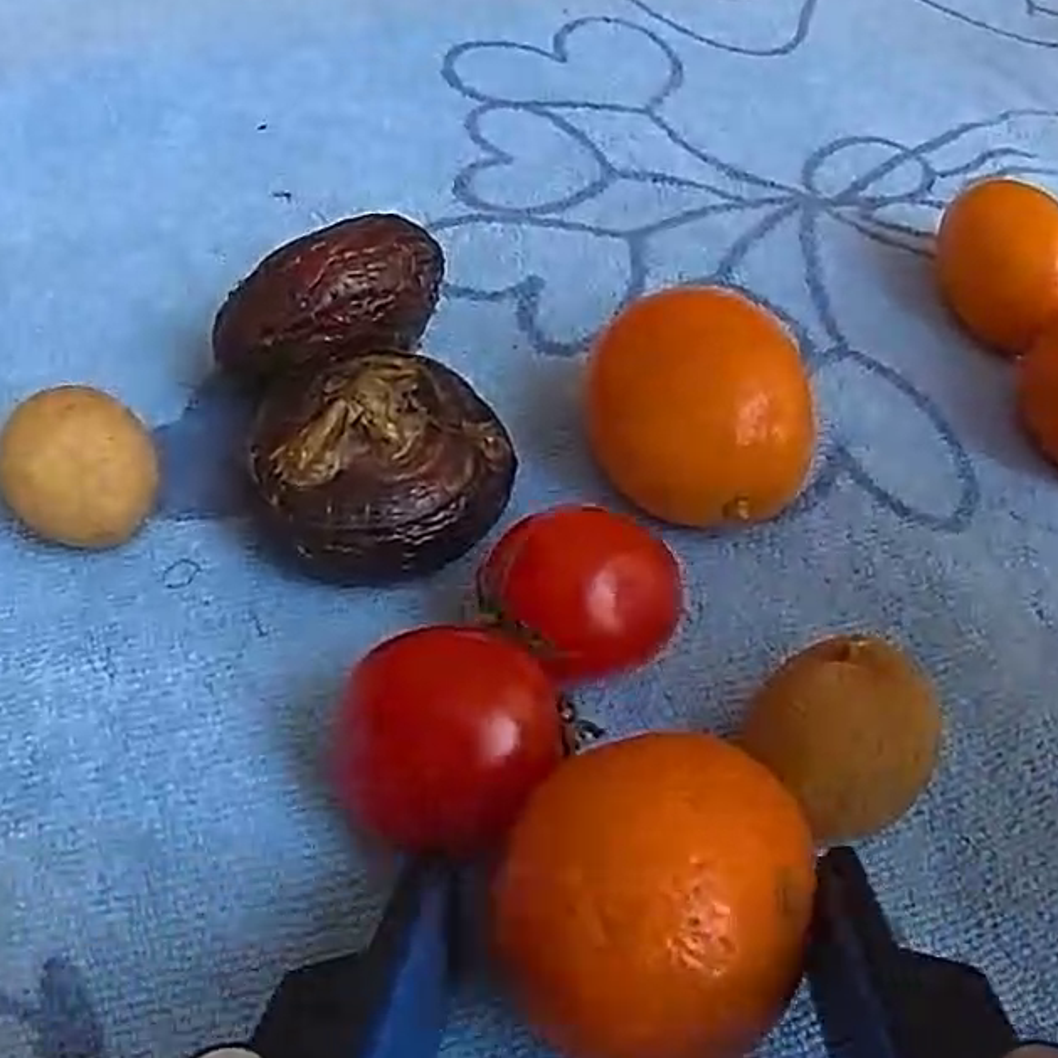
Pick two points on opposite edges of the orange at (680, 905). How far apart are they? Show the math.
Physical span ≈ 3.3 cm
Opposite edges: (497, 874), (806, 927)
Apparent span = sqrt((806 - 497)^2 + (927 - 874)^2) = 314 px
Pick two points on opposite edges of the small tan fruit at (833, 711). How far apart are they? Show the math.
Physical span ≈ 2.5 cm
Opposite edges: (790, 658), (909, 804)
Apparent span = sqrt((909 - 790)^2 + (804 - 658)^2) = 188 px
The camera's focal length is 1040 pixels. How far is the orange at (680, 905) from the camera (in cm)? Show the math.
Depth = focal length * physical span / apparent span = 1040 * 3.3 / 314 = 10.9 cm
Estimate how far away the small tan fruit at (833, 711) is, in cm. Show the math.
Depth = focal length * physical span / apparent span = 1040 * 2.5 / 188 = 13.8 cm
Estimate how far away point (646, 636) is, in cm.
13.9
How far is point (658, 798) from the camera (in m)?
0.105
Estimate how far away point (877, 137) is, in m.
0.279
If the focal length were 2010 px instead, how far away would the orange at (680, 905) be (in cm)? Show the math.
Depth = focal length * physical span / apparent span = 2010 * 3.3 / 314 = 21.1 cm
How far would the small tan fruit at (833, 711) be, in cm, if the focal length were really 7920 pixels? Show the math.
Depth = focal length * physical span / apparent span = 7920 * 2.5 / 188 = 105.3 cm
